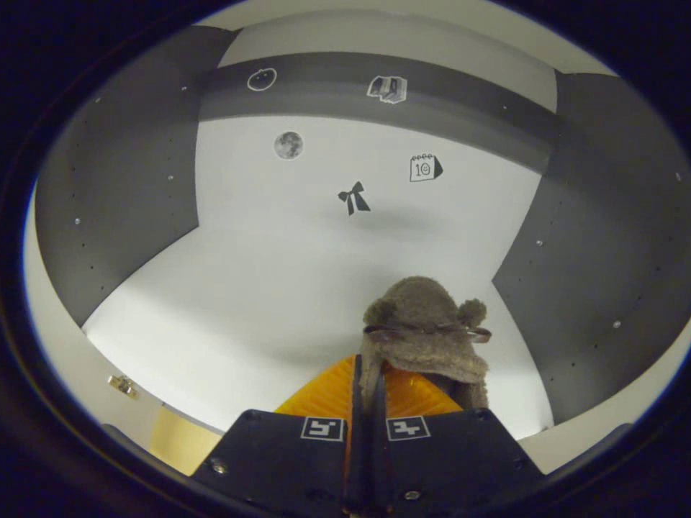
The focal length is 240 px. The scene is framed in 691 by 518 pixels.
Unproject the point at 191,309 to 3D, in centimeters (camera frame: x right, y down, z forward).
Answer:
(-16.0, 5.7, 19.3)

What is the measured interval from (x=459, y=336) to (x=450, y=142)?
0.240m

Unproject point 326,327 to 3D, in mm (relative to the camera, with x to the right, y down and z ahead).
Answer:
(-18, 72, 204)

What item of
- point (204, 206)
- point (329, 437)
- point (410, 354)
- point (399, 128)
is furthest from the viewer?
point (204, 206)

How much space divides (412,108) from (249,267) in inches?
11.34

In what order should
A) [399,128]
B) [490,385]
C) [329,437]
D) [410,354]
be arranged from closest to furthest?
[329,437] → [410,354] → [490,385] → [399,128]

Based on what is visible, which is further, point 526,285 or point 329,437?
point 526,285

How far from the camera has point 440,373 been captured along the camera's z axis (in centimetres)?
9.3

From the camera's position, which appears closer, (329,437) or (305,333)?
(329,437)

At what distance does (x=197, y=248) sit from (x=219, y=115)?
22.1 cm

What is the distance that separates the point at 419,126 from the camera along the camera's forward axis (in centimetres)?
21.4

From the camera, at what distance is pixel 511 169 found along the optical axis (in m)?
0.215

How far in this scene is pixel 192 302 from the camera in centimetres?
20.1

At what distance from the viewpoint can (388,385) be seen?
0.314 ft

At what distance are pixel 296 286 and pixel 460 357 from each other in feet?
0.630

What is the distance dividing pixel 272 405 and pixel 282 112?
0.338 m

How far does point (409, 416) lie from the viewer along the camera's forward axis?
6.9 cm

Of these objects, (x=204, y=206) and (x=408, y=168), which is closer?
(x=408, y=168)

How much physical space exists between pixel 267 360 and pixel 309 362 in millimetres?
35

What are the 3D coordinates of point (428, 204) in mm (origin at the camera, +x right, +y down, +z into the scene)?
(104, -79, 270)

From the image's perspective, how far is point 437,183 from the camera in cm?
25.2

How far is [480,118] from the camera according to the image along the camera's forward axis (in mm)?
187

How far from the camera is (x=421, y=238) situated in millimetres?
300
